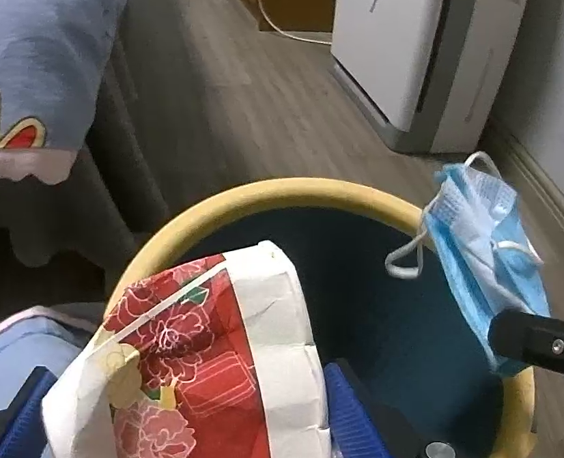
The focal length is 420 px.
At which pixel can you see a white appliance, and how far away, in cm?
[432, 3], 60.1 cm

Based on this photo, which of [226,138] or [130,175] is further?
[226,138]

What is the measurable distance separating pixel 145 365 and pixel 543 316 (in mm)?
146

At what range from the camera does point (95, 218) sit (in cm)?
39.2

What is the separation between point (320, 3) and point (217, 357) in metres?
1.290

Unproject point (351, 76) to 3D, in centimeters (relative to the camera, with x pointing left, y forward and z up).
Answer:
(-17.6, 95.3, 36.2)

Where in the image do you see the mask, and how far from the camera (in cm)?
[483, 235], 16.1 cm

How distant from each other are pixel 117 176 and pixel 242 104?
52.8cm

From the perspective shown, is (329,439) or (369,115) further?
(369,115)

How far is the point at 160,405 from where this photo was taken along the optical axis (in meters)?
0.100

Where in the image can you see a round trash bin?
(289, 194)

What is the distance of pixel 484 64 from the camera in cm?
70.2

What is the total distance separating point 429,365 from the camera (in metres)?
0.316

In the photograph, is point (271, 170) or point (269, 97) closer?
point (271, 170)

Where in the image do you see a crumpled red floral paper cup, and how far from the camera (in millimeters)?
(200, 405), 101 millimeters

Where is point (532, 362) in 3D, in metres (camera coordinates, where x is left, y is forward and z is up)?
(-0.101, 0.137, -0.048)

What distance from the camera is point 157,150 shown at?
0.734 m

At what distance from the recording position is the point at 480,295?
166 millimetres

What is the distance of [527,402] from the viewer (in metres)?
0.204

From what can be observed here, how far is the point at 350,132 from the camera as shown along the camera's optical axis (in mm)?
848

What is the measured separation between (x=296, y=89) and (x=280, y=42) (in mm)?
298
